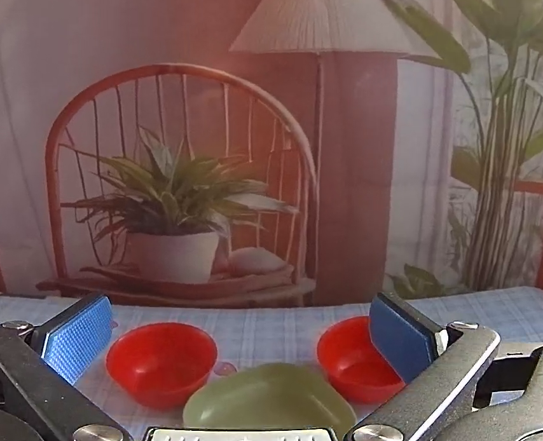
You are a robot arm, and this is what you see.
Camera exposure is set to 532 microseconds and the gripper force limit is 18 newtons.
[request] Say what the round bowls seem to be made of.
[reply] Probably plastic.
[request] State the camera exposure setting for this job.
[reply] 532 microseconds
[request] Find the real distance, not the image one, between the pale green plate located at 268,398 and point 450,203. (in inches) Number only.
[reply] 16.7
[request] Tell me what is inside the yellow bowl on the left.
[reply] The bowl on the left is red, not yellow, and it looks empty.
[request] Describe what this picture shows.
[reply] Two red bowls and a green dish sit on a checked cloth between a gripper's blue-padded fingers, in front of a backdrop showing a potted plant on a chair.
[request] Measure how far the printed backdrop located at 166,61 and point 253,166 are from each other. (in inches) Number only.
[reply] 7.6
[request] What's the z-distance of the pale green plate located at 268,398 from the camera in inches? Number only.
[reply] 18.6
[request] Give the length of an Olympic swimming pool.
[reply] 50 metres
